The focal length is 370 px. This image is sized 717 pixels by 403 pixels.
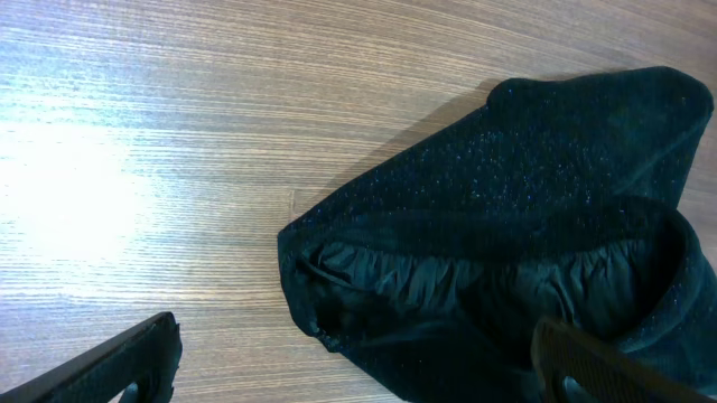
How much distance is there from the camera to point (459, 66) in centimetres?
36.0

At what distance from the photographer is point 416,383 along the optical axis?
11.89 inches

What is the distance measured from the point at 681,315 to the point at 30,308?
46.7 centimetres

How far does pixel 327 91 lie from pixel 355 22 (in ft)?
0.232

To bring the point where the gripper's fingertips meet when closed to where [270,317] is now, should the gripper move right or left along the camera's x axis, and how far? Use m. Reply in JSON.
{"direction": "left", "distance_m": 0.074}

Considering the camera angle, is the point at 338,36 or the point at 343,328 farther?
the point at 338,36

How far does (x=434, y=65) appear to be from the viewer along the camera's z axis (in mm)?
352

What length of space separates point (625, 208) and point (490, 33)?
0.696 feet

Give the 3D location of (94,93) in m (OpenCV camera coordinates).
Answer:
(-0.202, -0.083, 0.275)

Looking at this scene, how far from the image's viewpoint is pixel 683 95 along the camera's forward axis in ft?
1.224

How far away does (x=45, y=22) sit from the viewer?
26.7 centimetres

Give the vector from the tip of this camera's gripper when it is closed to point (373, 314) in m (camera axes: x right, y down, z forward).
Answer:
(0.013, 0.061, 0.212)

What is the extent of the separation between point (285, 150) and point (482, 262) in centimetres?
19.4

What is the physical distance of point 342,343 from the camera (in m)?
0.259

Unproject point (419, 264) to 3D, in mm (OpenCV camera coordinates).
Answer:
(51, 52, 305)

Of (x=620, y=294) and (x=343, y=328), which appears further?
(x=620, y=294)

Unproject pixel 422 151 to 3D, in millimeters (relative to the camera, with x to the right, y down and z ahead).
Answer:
(55, -44, 314)

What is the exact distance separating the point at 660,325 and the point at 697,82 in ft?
0.973

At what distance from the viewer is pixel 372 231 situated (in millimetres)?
292

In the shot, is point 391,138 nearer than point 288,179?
No

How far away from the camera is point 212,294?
11.56 inches

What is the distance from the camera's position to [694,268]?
25.9 cm

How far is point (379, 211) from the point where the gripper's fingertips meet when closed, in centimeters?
20.6

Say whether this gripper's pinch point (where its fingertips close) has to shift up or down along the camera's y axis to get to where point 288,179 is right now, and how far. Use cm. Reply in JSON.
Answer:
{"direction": "up", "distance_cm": 5.3}

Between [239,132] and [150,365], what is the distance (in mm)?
246
